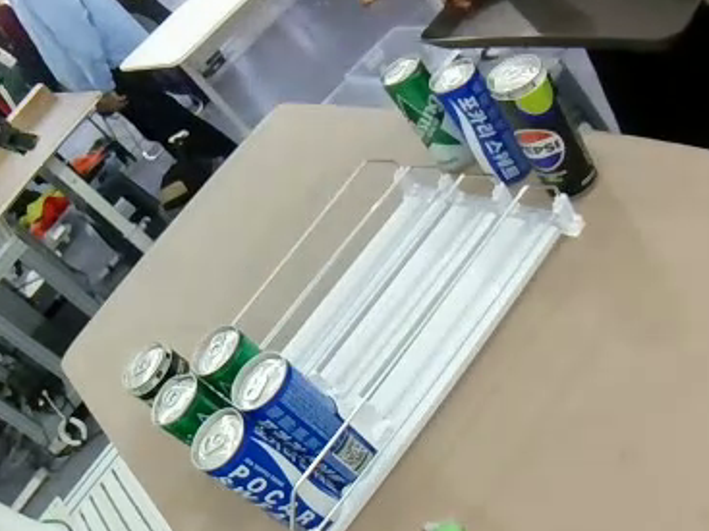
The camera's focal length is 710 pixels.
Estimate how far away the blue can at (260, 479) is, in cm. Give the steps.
True span ≈ 4.2 cm
Endpoints: (245, 497), (281, 457)
Span in the image = √((281 - 245)² + (497 - 457)²) = 54 px
Distance from the camera = focal length × true span / span in the image = 710 × 4.2 / 54 = 55.2 cm
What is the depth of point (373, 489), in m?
0.58
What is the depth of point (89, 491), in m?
1.14
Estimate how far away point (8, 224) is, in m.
2.58
